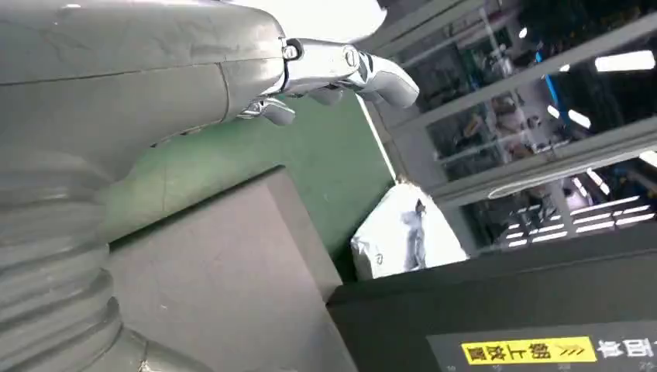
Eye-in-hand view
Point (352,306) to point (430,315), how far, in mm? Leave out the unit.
65

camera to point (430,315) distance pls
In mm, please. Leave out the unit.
251

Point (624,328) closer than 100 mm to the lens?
no

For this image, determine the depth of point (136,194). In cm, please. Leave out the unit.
21.3

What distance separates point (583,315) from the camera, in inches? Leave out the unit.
8.0

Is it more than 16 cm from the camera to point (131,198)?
yes

